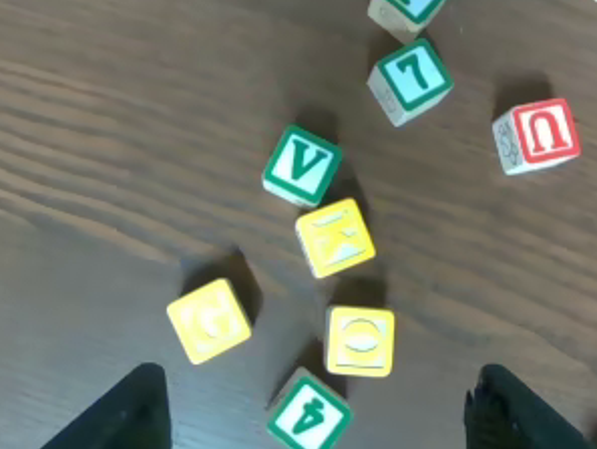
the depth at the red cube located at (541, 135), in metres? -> 0.325 metres
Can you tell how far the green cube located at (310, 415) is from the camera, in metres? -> 0.295 metres
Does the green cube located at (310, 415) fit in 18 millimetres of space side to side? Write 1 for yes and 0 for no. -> 0
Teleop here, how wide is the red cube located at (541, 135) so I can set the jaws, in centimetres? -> 4.2 centimetres
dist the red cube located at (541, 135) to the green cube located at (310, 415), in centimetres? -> 17.4 centimetres
